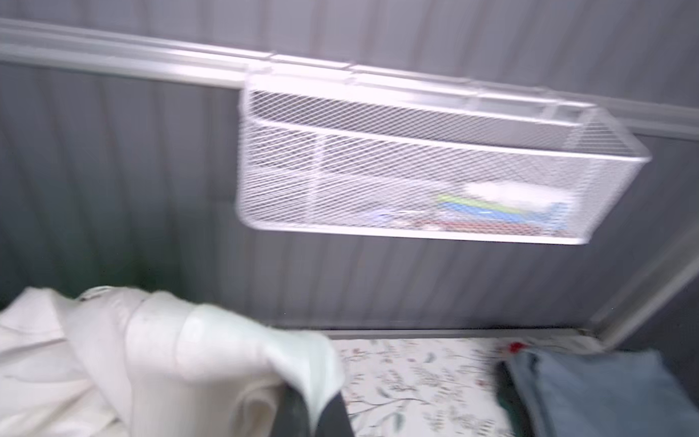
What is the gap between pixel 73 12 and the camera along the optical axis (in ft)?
0.928

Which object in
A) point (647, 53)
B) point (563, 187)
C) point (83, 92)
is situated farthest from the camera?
point (647, 53)

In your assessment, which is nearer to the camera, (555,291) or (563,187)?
(563,187)

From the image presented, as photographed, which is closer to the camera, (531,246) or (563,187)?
(563,187)

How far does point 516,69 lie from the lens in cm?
41.2

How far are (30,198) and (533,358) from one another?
29.68 inches

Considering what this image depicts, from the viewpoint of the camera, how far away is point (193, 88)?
0.349 m

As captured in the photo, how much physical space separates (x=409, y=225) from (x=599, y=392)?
1.517ft

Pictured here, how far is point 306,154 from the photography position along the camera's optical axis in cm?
29.1

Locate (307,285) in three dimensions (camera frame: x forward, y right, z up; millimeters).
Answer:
(595, -77, -107)

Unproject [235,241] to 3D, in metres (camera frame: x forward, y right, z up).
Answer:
(0.502, -0.174, -0.033)

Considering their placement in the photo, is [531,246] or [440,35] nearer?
[440,35]

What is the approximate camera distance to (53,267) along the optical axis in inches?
18.37

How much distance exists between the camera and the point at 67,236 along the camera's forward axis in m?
0.439

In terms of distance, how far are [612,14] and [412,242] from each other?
13.94 inches

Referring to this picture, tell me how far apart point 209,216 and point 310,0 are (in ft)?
0.961

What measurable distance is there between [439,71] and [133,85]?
1.118 feet

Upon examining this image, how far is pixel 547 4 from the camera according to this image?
0.370 metres

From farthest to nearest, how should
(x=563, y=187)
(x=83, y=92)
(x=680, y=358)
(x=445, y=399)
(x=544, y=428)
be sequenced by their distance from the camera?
(x=680, y=358)
(x=445, y=399)
(x=544, y=428)
(x=563, y=187)
(x=83, y=92)

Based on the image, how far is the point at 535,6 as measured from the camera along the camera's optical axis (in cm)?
36.9

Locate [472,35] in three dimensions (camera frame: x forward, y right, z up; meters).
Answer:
(0.375, 0.131, 0.187)

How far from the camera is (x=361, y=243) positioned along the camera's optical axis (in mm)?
552

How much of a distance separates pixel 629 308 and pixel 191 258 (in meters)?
0.861
